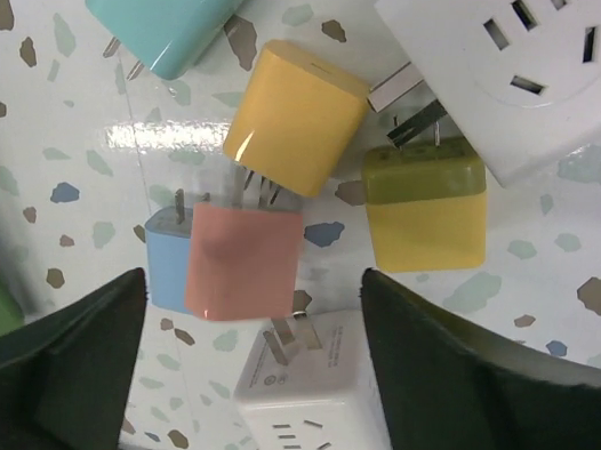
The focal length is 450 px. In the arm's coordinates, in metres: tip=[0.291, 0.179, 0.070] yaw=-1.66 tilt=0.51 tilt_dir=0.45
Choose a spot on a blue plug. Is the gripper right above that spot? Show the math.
Blue plug: at (165, 0)
Spot straight below the gripper: (278, 236)
Error right in the picture ≈ -0.039 m
Error up in the picture ≈ 0.085 m
Picture right, in the arm's axes = (cos(yaw), sin(yaw)) = (cos(-1.66), sin(-1.66)) = (-0.089, -0.996)
Picture up, in the arm's axes = (-sin(yaw), cos(yaw)) = (0.996, -0.089)
Move = error right * picture right + error up * picture up = -0.039 * (-0.089, -0.996) + 0.085 * (0.996, -0.089) = (0.088, 0.031) m
Target = tip + move = (0.291, 0.179) + (0.088, 0.031) = (0.379, 0.210) m
Length of the move = sqrt(0.088^2 + 0.031^2) = 0.093 m
Lined up (within 0.02 m)? 0.093 >= 0.02, so no
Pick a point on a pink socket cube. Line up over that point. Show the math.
Pink socket cube: at (243, 249)
Spot straight below the gripper: (278, 236)
Error right in the picture ≈ -0.012 m
Error up in the picture ≈ -0.004 m
Picture right, in the arm's axes = (cos(yaw), sin(yaw)) = (cos(-1.66), sin(-1.66)) = (-0.089, -0.996)
Picture up, in the arm's axes = (-sin(yaw), cos(yaw)) = (0.996, -0.089)
Move = error right * picture right + error up * picture up = -0.012 * (-0.089, -0.996) + (-0.004) * (0.996, -0.089) = (-0.003, 0.012) m
Target = tip + move = (0.291, 0.179) + (-0.003, 0.012) = (0.288, 0.191) m
Length of the move = sqrt((-0.003)^2 + 0.012^2) = 0.012 m
Lined up already (within 0.02 m)? 0.012 < 0.02, so yes
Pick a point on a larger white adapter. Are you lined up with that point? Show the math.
Larger white adapter: at (505, 26)
Spot straight below the gripper: (278, 236)
Error right in the picture ≈ 0.060 m
Error up in the picture ≈ 0.078 m
Picture right, in the arm's axes = (cos(yaw), sin(yaw)) = (cos(-1.66), sin(-1.66)) = (-0.089, -0.996)
Picture up, in the arm's axes = (-sin(yaw), cos(yaw)) = (0.996, -0.089)
Move = error right * picture right + error up * picture up = 0.060 * (-0.089, -0.996) + 0.078 * (0.996, -0.089) = (0.072, -0.067) m
Target = tip + move = (0.291, 0.179) + (0.072, -0.067) = (0.363, 0.112) m
Length of the move = sqrt(0.072^2 + (-0.067)^2) = 0.098 m
Lined up (within 0.02 m)? 0.098 >= 0.02, so no
